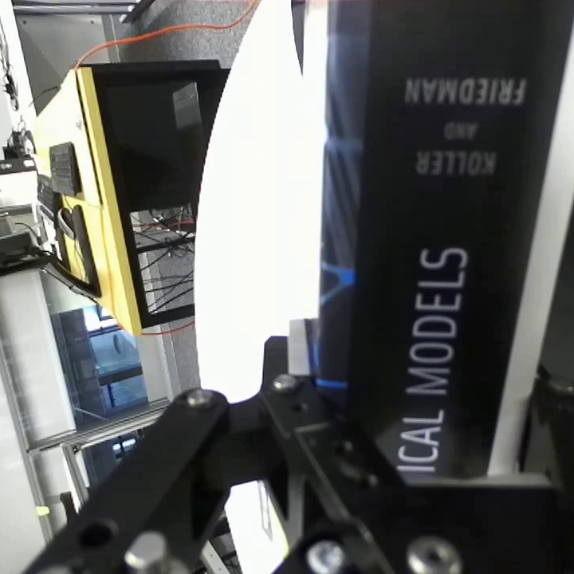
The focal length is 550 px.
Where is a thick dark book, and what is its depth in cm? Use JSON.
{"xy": [444, 66], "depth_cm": 9.4}
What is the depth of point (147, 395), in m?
4.273
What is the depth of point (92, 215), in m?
1.387
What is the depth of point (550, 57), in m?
0.093
